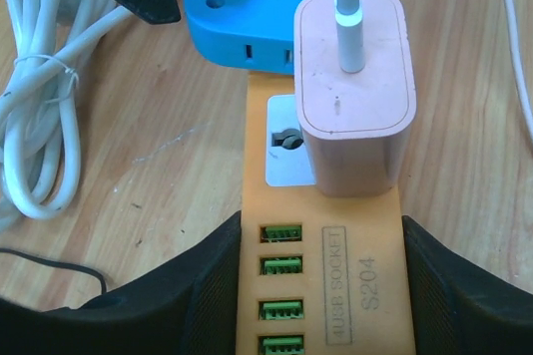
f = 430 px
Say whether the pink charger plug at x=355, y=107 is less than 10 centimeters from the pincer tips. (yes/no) yes
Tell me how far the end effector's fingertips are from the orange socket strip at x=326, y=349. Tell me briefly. The distance from the fingertips to the orange socket strip at x=326, y=349 is 0.047 meters.
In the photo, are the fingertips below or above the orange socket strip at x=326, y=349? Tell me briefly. The fingertips appear above the orange socket strip at x=326, y=349 in the photo.
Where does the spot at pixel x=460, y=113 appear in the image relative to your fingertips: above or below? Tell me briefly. The spot at pixel x=460, y=113 appears above the fingertips in the image.
